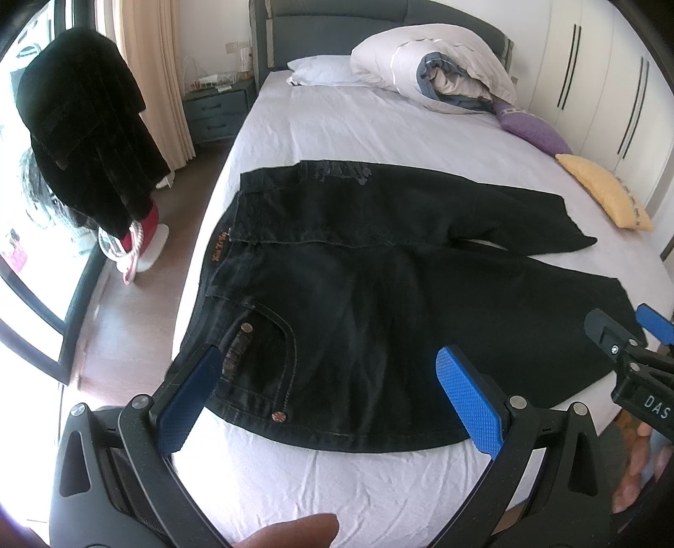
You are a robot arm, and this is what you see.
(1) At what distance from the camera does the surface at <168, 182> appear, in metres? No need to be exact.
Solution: That's 1.44 m.
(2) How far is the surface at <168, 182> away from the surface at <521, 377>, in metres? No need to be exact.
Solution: Best guess: 1.94 m.
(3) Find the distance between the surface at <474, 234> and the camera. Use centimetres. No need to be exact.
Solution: It's roughly 38 cm from the lens.
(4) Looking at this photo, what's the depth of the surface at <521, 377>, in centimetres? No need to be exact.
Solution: It's 25 cm away.
